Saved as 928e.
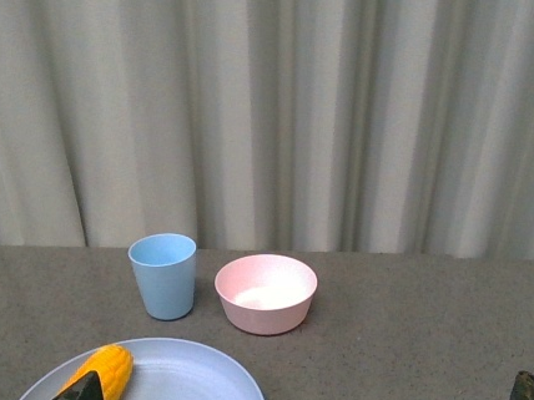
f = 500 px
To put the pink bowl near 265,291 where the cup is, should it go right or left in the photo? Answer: left
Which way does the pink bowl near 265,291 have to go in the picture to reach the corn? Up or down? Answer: down
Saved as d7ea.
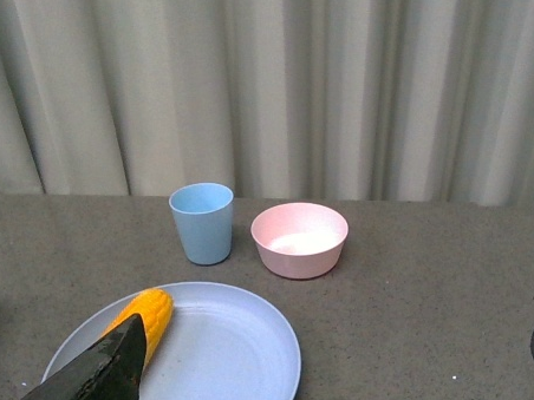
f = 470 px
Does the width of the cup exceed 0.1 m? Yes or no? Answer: no
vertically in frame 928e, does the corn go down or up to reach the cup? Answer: up
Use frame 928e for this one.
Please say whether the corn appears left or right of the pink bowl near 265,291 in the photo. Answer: left
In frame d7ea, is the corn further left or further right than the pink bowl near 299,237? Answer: left
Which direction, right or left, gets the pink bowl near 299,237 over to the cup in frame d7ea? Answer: left
